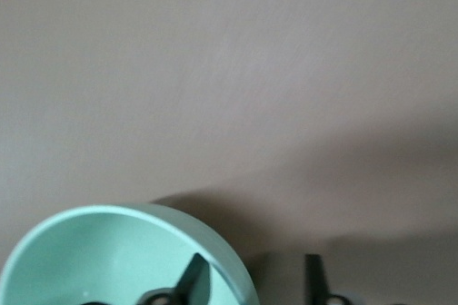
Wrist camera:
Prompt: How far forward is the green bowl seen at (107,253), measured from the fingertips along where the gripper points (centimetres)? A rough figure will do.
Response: 3 centimetres

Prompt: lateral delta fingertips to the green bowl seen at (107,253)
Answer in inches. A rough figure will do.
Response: 3 inches left

